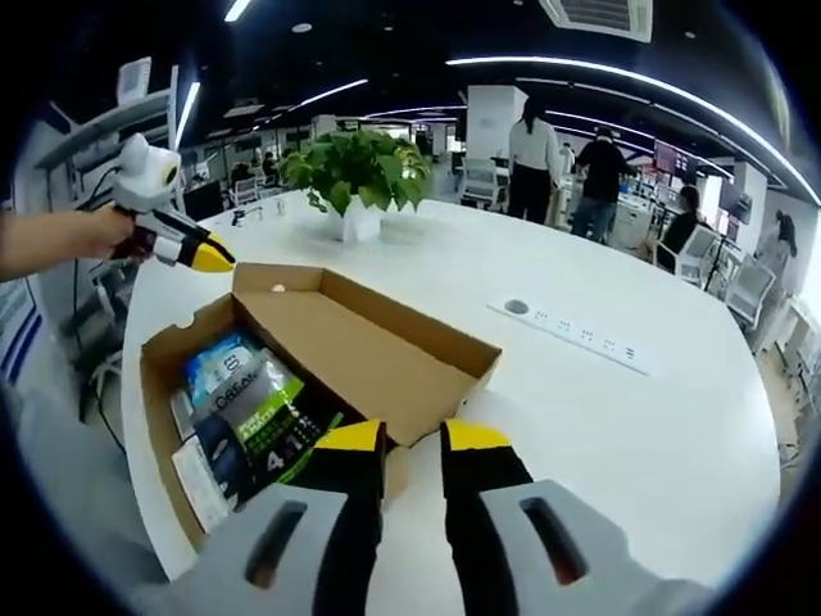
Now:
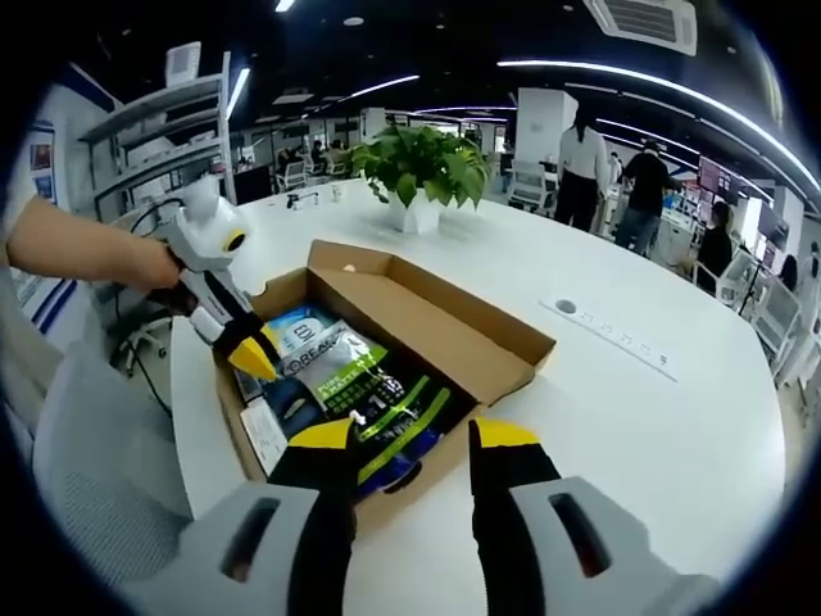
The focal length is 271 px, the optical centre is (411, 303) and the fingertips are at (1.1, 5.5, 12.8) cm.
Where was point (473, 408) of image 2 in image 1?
[393, 450]
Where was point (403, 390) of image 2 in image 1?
[319, 429]
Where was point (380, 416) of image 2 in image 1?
[297, 458]
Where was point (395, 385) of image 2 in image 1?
[311, 423]
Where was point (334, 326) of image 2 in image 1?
[257, 356]
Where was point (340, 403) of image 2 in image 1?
[259, 444]
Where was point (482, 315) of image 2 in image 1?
[420, 328]
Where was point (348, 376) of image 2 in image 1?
[266, 414]
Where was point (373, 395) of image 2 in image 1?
[290, 435]
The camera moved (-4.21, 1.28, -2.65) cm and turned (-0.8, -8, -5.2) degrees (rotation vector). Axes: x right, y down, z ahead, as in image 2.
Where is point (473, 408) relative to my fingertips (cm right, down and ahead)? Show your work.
In image 1: (393, 450)
Lens distortion: too large to triangulate
Estimated depth ~ 17.5 cm
Right of the camera ~ 4.4 cm
Down from the camera ~ 7.3 cm
From the fingertips = (right, down, depth) - fingertips = (4.4, 7.3, 17.5) - (1.1, 5.5, 12.8) = (3.3, 1.8, 4.7) cm
Between the fingers? no
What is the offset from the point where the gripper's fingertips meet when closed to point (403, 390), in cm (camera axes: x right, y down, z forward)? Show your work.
In image 1: (319, 429)
Lens distortion: too large to triangulate
Estimated depth ~ 20.4 cm
Right of the camera ~ -0.6 cm
Down from the camera ~ 6.8 cm
From the fingertips = (right, down, depth) - fingertips = (-0.6, 6.8, 20.4) - (1.1, 5.5, 12.8) = (-1.7, 1.3, 7.6) cm
Between the fingers? no
